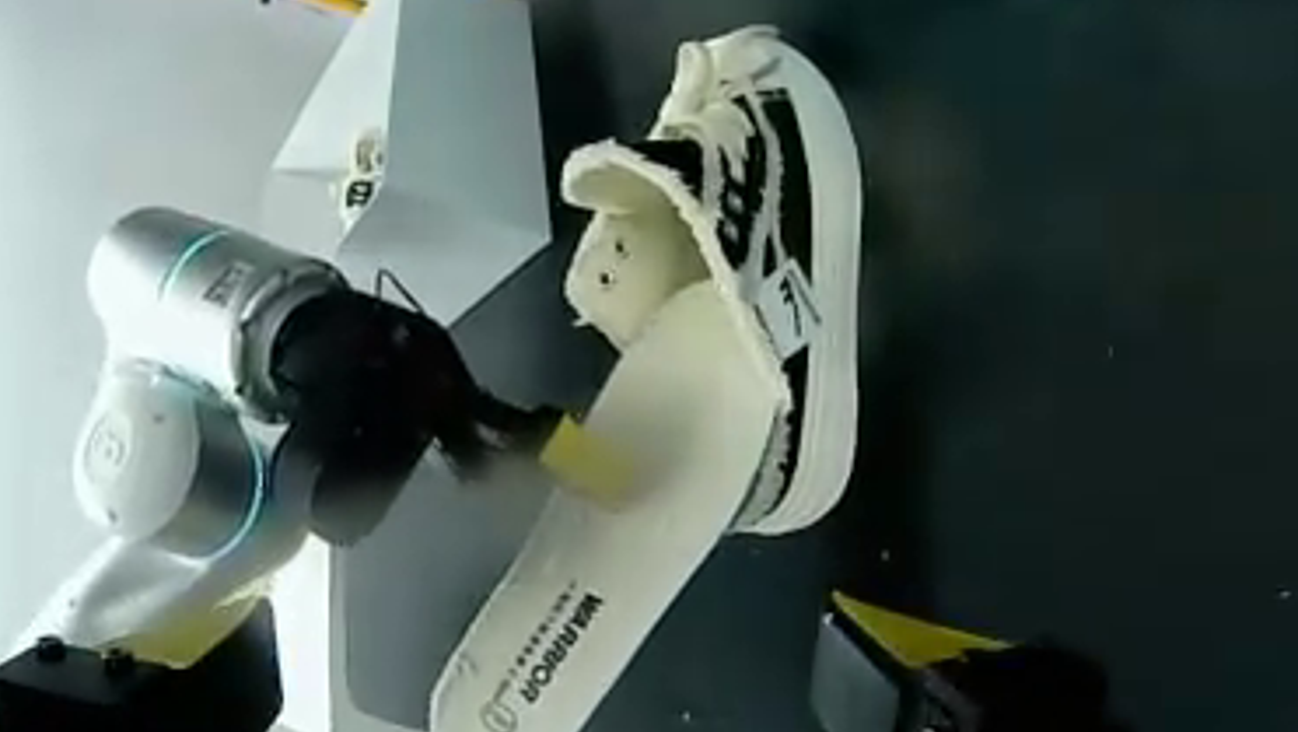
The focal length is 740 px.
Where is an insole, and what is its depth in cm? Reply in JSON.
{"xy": [683, 411], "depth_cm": 30.5}
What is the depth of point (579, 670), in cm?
26.9
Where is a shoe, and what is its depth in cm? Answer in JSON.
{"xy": [739, 194], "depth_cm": 30.2}
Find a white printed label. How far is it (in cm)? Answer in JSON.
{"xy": [785, 309], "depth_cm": 29.8}
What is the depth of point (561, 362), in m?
0.52
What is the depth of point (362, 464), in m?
0.33
